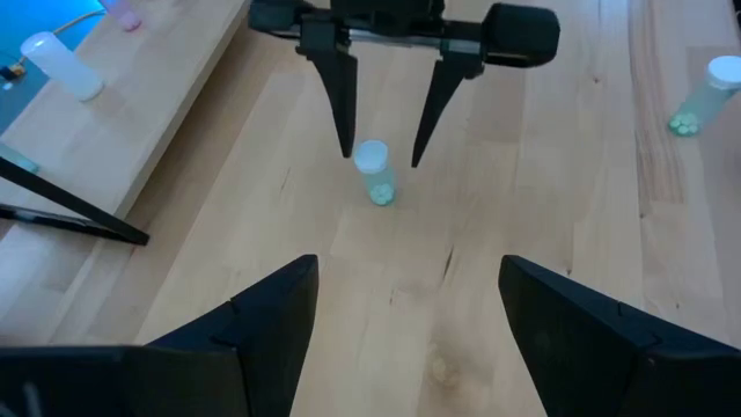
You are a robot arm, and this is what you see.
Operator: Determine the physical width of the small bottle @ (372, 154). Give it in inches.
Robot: ~0.9 in
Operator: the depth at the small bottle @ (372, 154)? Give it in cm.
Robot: ~28.3 cm
